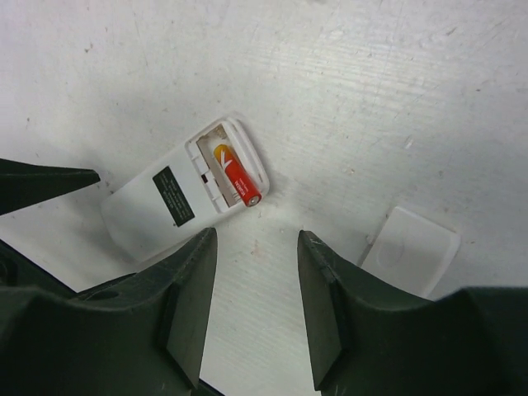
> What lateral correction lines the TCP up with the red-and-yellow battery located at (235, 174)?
1.2 centimeters to the left
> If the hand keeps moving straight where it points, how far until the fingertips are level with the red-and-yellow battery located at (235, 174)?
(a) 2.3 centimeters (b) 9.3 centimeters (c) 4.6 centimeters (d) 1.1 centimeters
(c) 4.6 centimeters
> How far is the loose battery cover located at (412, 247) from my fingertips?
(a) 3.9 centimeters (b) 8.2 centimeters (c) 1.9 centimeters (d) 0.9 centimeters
(b) 8.2 centimeters
